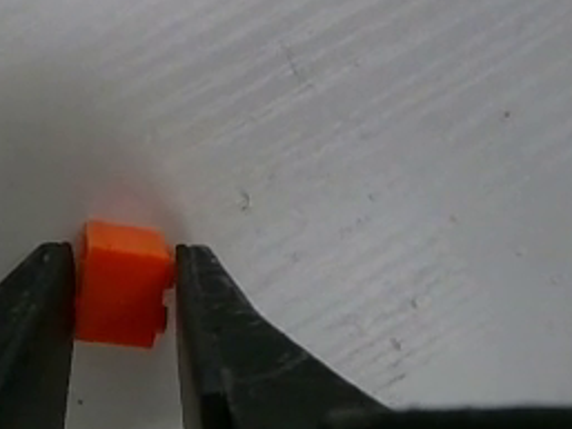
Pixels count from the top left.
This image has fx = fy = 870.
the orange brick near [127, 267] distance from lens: 13.9 centimetres
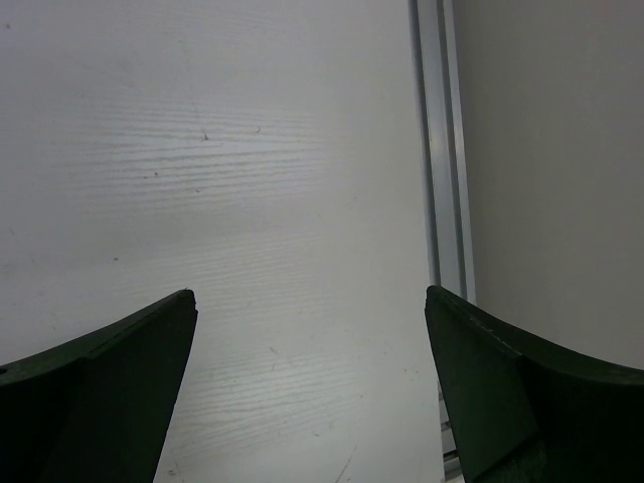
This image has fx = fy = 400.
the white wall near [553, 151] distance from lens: 32.3 centimetres
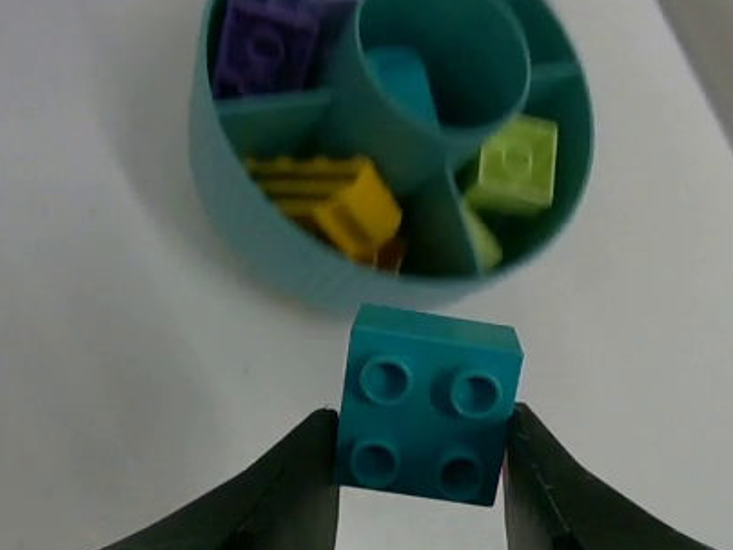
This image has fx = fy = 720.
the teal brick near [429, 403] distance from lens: 12.6 centimetres
